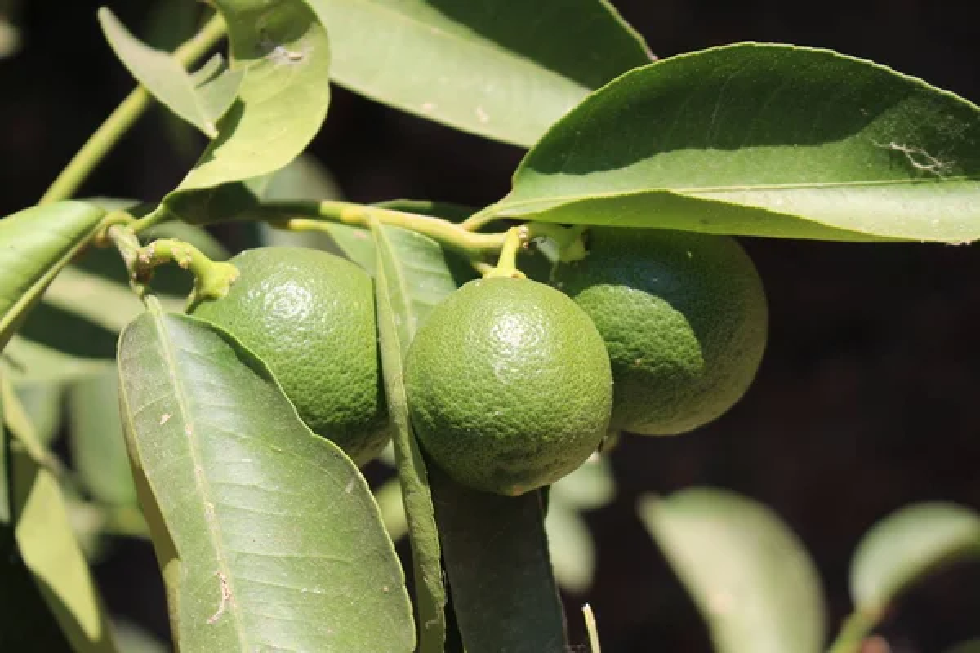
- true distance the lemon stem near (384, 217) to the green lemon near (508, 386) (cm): 6.1
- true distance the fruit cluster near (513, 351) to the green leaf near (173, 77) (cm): 11.5
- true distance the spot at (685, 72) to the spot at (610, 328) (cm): 5.4
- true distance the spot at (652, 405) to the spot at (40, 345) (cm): 19.5
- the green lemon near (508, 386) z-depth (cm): 33.3
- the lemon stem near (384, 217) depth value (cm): 37.6
